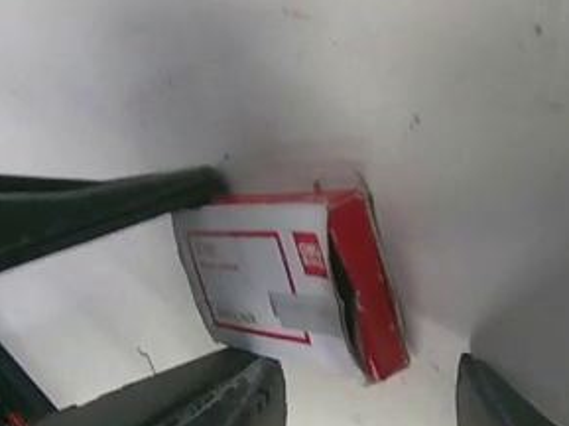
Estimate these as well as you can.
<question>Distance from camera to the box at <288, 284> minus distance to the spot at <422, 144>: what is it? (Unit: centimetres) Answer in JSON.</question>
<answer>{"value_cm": 3.2}</answer>
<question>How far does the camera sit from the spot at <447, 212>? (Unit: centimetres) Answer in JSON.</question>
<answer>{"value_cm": 13.6}</answer>
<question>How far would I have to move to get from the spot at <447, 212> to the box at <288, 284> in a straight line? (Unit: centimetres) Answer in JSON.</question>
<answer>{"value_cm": 4.6}</answer>
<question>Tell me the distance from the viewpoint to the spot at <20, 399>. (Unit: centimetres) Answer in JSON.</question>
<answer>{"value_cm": 50.7}</answer>
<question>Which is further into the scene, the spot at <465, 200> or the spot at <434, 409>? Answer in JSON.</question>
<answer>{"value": "spot at <434, 409>"}</answer>
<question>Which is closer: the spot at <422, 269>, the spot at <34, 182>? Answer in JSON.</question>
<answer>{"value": "spot at <422, 269>"}</answer>
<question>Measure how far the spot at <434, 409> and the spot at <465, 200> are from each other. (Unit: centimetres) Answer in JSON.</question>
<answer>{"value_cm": 5.2}</answer>
